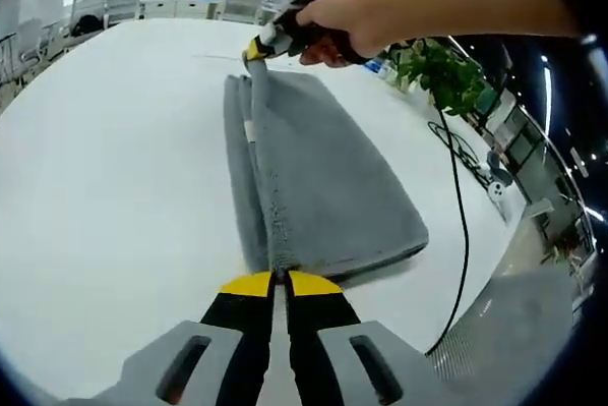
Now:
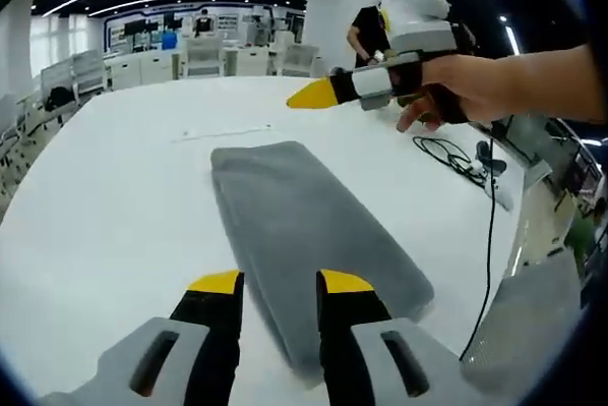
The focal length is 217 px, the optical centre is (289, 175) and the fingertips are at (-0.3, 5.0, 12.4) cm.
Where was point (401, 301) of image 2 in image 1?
[393, 235]
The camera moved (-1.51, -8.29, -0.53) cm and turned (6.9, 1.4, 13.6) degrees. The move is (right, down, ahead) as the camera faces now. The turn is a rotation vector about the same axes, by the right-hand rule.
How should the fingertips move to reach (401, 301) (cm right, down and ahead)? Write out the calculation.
Match in image 1: (393, 235)
Lens distortion: too large to triangulate
Estimated depth ≈ 18.2 cm
Right of the camera ≈ 12.2 cm
Down from the camera ≈ 13.6 cm
From the fingertips = (right, down, depth) - fingertips = (12.2, 13.6, 18.2) - (-0.3, 5.0, 12.4) = (12.5, 8.6, 5.8) cm
Between the fingers? no
